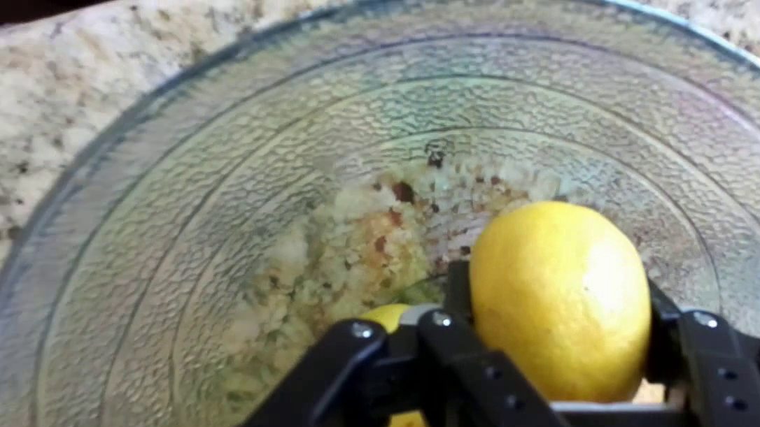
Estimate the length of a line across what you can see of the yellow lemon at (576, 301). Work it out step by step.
Real size ≈ 4.8 cm
Opposite edges: (472, 301), (650, 301)
Size in pixels = 650 - 472 = 178 px
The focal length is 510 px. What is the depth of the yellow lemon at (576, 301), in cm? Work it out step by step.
Distance from the camera = focal length × real size / size in pixels = 510 × 4.8 / 178 = 13.8 cm
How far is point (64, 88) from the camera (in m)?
0.206
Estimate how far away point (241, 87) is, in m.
0.132
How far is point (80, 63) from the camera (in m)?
0.204
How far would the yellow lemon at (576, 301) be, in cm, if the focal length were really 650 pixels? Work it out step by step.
Distance from the camera = focal length × real size / size in pixels = 650 × 4.8 / 178 = 17.5 cm
